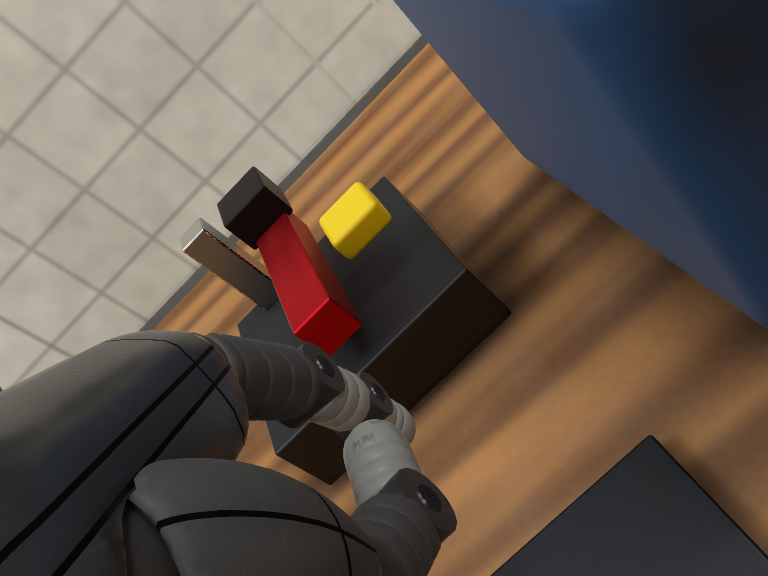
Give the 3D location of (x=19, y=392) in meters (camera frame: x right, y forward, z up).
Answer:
(-0.042, 0.084, -0.012)

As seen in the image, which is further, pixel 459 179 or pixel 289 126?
pixel 289 126

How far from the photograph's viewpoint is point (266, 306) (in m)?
0.537

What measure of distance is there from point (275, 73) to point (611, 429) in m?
2.483

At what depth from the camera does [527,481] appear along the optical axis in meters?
0.373

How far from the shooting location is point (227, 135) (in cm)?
269.2

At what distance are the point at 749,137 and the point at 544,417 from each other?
20.0 centimetres

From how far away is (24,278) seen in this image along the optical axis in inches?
106.62

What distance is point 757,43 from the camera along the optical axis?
0.686 feet

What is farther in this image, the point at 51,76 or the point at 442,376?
the point at 51,76

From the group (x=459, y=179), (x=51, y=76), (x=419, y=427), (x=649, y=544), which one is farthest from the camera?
(x=51, y=76)

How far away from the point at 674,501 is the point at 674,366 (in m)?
0.073

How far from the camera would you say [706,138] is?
225 mm

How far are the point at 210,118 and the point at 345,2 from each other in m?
0.634

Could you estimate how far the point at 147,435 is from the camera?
8.4 centimetres

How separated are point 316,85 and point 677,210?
2.568m

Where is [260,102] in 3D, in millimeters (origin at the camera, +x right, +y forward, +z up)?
(-450, 2672, 677)

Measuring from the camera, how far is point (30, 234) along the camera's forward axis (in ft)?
8.652

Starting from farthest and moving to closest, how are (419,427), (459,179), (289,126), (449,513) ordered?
(289,126) → (459,179) → (419,427) → (449,513)

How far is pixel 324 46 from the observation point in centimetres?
264.8

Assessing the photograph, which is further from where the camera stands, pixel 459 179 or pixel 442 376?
pixel 459 179

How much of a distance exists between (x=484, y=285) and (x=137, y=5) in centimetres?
233.1

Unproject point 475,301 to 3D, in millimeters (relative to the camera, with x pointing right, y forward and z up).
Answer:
(54, 431, -8)
